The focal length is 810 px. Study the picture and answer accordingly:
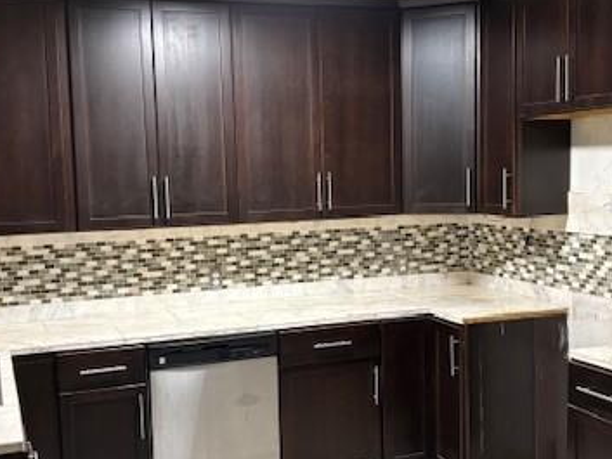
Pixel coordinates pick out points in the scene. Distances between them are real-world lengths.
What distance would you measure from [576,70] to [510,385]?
1.44m

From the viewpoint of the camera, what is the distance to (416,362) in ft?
12.9

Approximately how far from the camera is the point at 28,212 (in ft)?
11.8

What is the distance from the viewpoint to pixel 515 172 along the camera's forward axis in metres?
3.83

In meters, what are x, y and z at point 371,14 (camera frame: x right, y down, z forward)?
(0.33, -1.09, 4.10)

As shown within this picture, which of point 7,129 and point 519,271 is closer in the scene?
point 7,129

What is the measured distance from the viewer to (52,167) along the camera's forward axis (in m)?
3.63

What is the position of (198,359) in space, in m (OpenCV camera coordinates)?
(-0.47, 0.57, 3.52)

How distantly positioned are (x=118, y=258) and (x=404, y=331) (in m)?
1.44

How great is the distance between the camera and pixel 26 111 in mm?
3586

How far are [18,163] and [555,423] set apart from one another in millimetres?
2762

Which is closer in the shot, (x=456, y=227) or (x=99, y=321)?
(x=99, y=321)

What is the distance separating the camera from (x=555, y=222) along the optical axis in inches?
156

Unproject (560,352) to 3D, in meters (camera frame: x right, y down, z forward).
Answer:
(1.21, 0.58, 3.81)

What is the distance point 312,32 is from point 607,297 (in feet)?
6.16

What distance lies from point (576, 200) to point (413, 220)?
0.98 metres

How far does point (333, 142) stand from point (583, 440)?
1865 mm

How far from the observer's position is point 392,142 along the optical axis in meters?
4.17

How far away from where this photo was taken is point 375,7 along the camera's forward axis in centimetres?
409

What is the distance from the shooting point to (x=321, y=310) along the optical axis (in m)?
3.89

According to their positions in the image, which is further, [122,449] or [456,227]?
[456,227]
